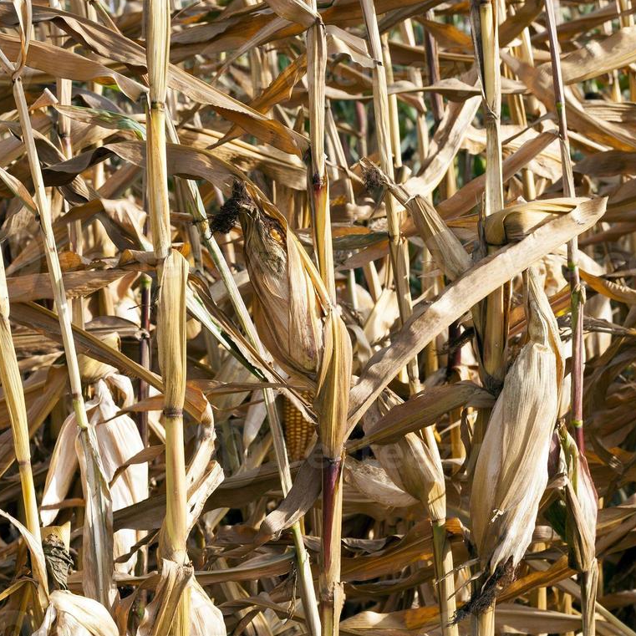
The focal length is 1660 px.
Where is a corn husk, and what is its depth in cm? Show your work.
Position in the image: (518, 441)
Edges: (494, 571), (538, 272)
Size in pixels = √((538 - 494)² + (571 - 272)²) = 302 px
Actual size ≈ 26.0 cm
Distance = focal length × actual size / size in pixels = 1660 × 26.0 / 302 = 142.9 cm
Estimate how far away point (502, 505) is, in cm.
142.7
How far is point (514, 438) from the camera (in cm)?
141.5
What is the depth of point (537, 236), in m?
1.410
